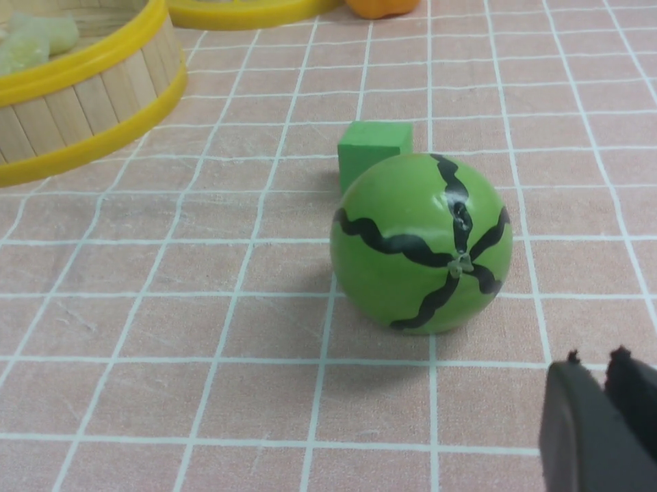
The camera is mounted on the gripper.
### how far away is the surface at (128, 266) from the surface at (536, 137)
Give it in inches. Reply in plain English.
The distance from the surface at (536, 137) to the surface at (128, 266) is 9.9 in.

### How far away from the viewer does the surface at (536, 137) sit (inches)? Reply in plain English.
From where the picture was taken, the surface at (536, 137) is about 15.0 in away.

### Is the surface at (228, 464) more distant from the camera than 20 in? Write 1 for yes and 0 for no.
0

### What's the camera's distance to the surface at (128, 266) (inches)? Reply in plain English.
The camera depth at the surface at (128, 266) is 13.3 in.

### I'm wondering how far the surface at (228, 464) is from the surface at (262, 52). Give it in inches. Reply in plain English.
A string stretched from the surface at (262, 52) to the surface at (228, 464) would measure 14.2 in.

### Give me the range from the camera to the surface at (262, 52). Give it in inches. Reply in plain English.
In this image, the depth of the surface at (262, 52) is roughly 20.1 in.

### Estimate how far from the lens the surface at (471, 117) is. Give it in inches. Reply in plain English.
The camera sees the surface at (471, 117) at a depth of 15.9 in.

